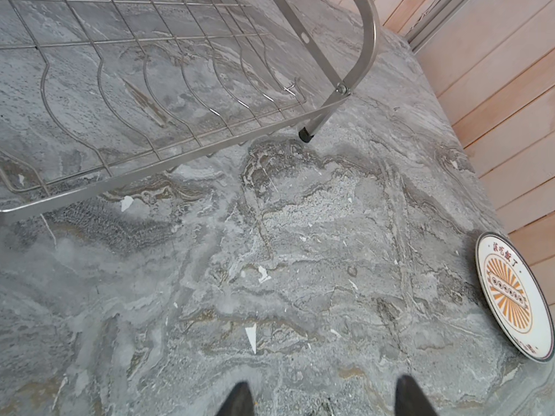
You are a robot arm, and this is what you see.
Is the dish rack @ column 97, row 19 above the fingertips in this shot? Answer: yes
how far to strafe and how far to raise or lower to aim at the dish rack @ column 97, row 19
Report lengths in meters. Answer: left by 0.201 m, up by 0.062 m
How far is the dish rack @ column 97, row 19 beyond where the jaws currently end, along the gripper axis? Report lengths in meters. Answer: 0.292 m
